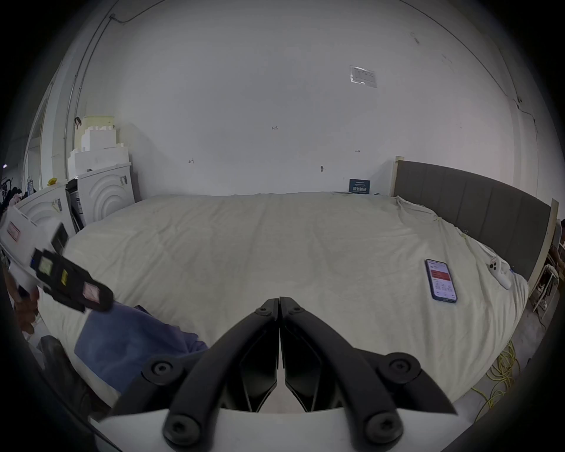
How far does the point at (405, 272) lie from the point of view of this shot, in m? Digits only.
0.342
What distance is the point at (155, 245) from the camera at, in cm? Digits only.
43.7
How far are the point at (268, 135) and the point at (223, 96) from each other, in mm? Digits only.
465
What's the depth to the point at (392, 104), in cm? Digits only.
90.9
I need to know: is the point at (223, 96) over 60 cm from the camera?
Yes.
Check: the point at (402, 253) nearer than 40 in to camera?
Yes.
